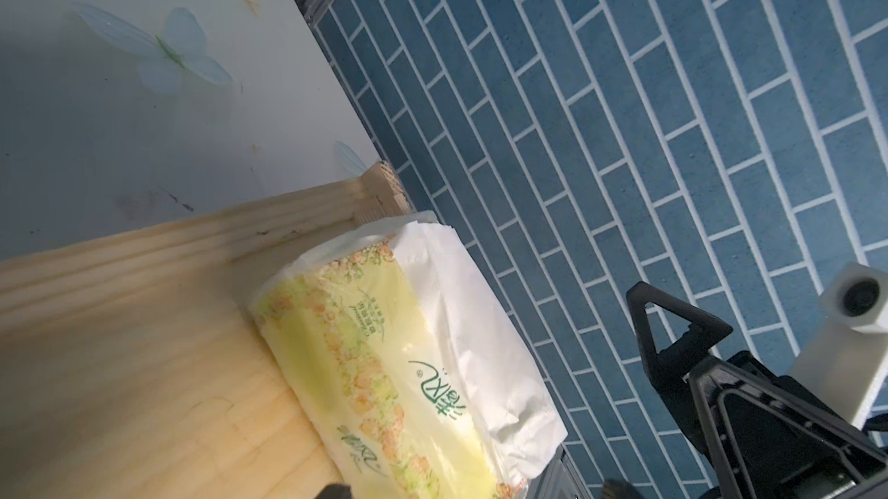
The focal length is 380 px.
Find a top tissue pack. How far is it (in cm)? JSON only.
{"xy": [390, 376], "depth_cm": 13.4}
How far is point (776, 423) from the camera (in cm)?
17.7
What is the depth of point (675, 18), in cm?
40.9
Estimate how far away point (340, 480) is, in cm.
15.7
